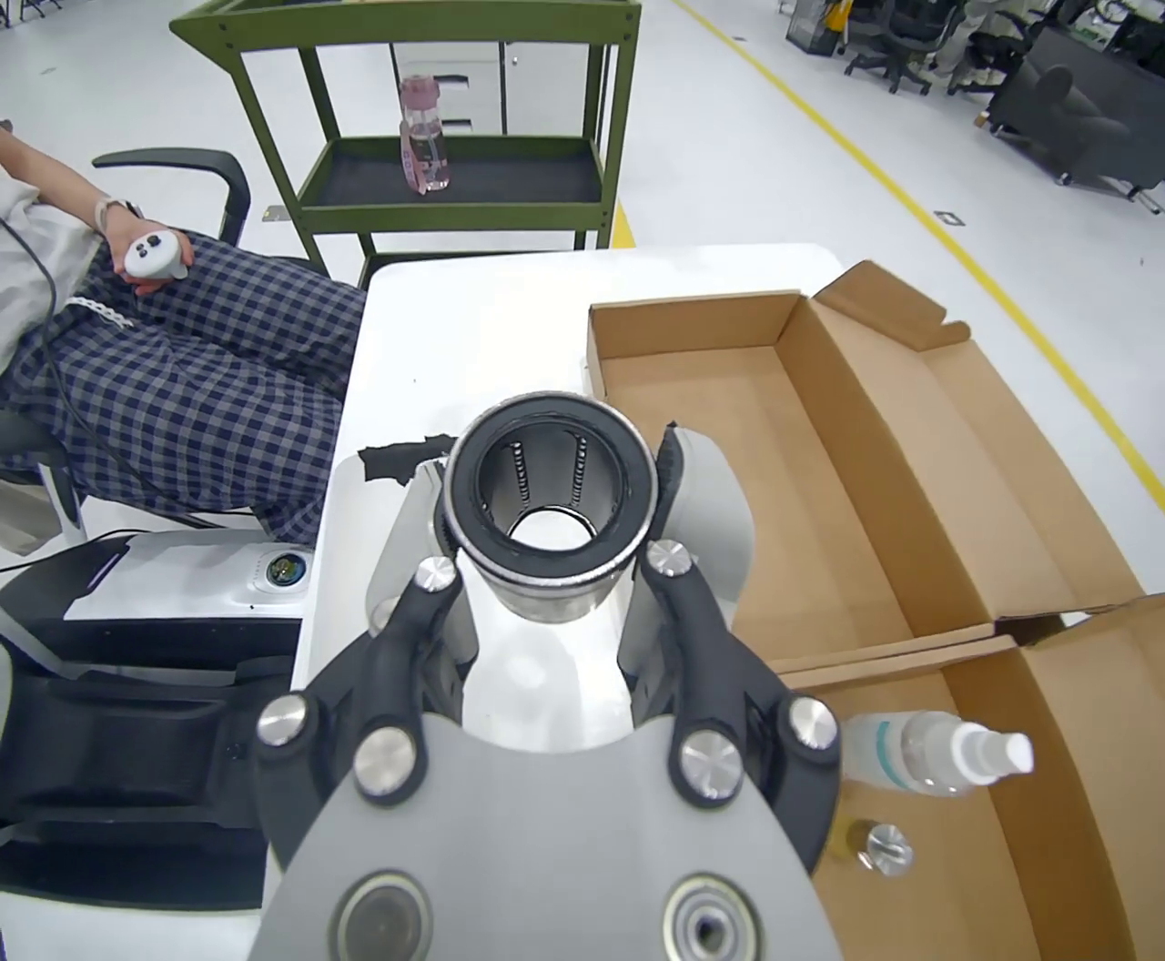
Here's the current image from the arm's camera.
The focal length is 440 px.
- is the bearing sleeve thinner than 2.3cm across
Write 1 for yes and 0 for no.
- 0
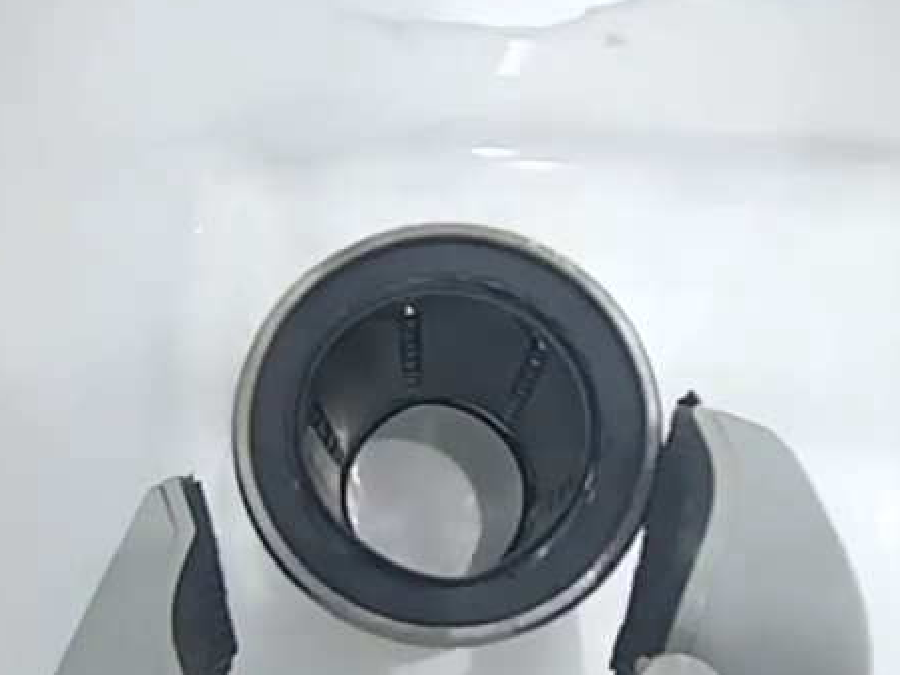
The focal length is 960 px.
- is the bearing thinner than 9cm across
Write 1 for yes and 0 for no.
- 1
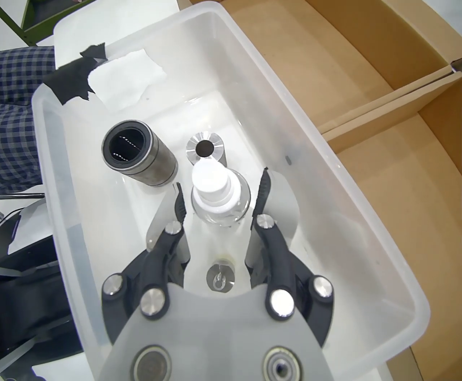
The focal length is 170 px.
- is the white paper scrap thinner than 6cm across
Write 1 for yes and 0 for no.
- 1
